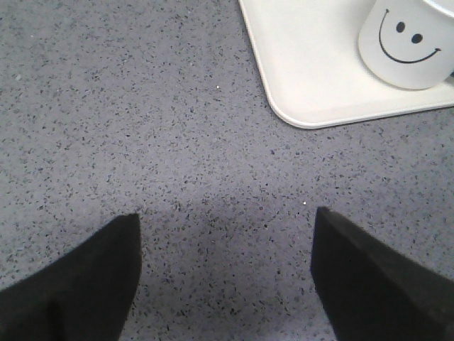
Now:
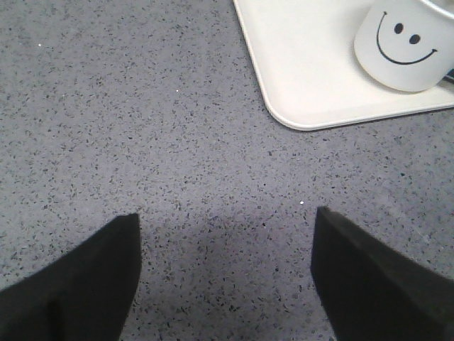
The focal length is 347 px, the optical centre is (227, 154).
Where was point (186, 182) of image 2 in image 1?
[186, 182]
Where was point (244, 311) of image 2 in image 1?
[245, 314]
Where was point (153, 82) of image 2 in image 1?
[151, 76]
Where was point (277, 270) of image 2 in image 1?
[278, 272]
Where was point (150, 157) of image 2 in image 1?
[149, 155]
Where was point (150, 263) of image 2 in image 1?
[149, 265]
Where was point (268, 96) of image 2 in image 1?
[271, 92]
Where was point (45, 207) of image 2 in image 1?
[41, 207]
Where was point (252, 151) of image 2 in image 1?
[254, 150]
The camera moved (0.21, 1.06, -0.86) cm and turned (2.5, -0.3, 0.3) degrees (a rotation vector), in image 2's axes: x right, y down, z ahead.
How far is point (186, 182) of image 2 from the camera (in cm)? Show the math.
Same point in image 1: (186, 182)
Lens distortion: small
Corrected for the turn = (186, 182) rotated by (-2.5, 0.3, -0.3) degrees = (188, 197)
Shift in y = 197 − 182 = 15 px
Pixels from centre = 197 − 154 = 43 px
Depth = (focal length × move down − pixels from centre × move ahead) ÷ shift = (347 × 1.06 − 43 × (-0.86)) ÷ 15 = (367.82 − (-36.98)) ÷ 15 = 404.8 ÷ 15 = 27.0 cm
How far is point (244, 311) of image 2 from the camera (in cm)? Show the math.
Same point in image 1: (245, 314)
Lens distortion: small
Corrected for the turn = (245, 314) rotated by (-2.5, 0.3, -0.3) degrees = (248, 333)
Shift in y = 333 − 311 = 22 px
Pixels from centre = 333 − 154 = 179 px
Depth = (focal length × move down − pixels from centre × move ahead) ÷ shift = (347 × 1.06 − 179 × (-0.86)) ÷ 22 = (367.82 − (-153.94)) ÷ 22 = 521.76 ÷ 22 = 23.7 cm
